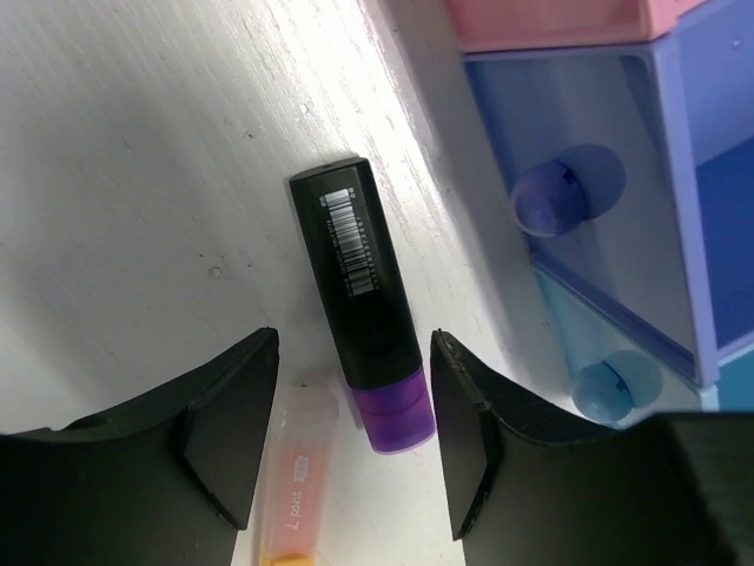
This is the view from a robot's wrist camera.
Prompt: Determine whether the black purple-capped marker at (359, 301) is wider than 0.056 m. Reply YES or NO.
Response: NO.

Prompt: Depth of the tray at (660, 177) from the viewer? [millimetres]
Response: 80

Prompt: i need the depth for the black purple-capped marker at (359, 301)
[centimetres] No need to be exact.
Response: 14

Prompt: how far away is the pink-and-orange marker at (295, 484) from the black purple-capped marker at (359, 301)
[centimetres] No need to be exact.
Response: 8

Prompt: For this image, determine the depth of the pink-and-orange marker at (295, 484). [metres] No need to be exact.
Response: 0.17

